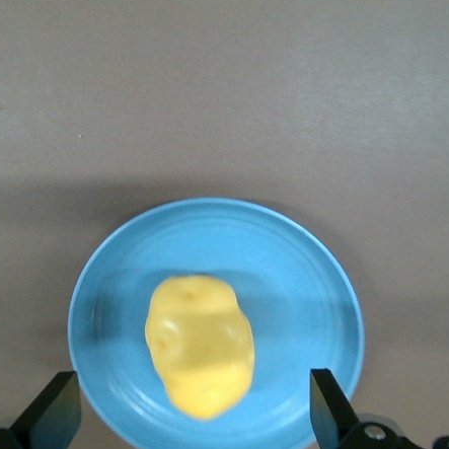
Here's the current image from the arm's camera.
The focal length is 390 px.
Query: Measure how far the potato @ (200, 343) is from the gripper's fingertips.
Result: 6.0 centimetres
